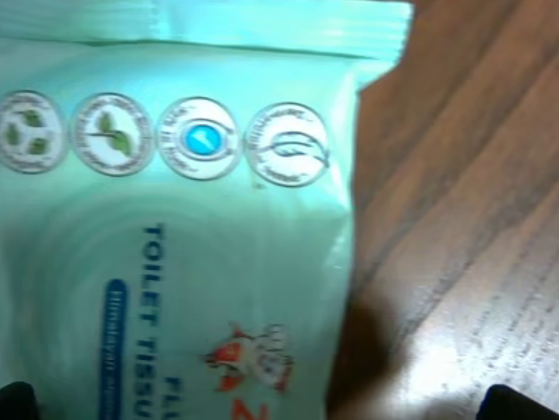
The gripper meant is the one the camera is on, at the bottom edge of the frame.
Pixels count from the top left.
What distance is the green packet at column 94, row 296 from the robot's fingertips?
0.039 metres.
